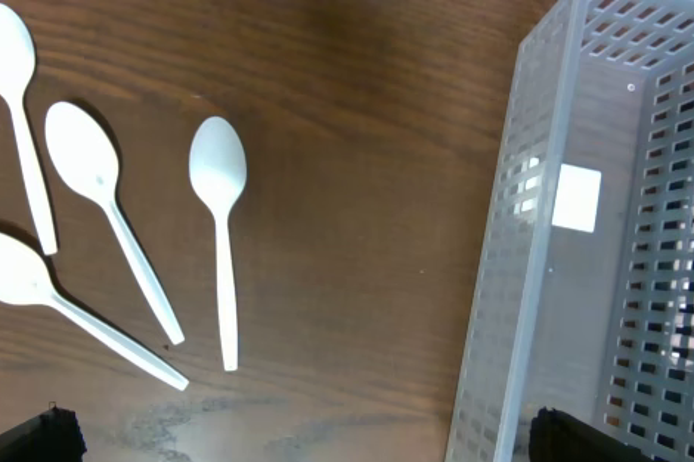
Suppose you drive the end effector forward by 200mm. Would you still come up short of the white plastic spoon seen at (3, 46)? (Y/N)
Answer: Y
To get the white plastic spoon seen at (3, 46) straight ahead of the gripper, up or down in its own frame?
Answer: Up
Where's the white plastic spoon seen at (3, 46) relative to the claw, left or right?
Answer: Left
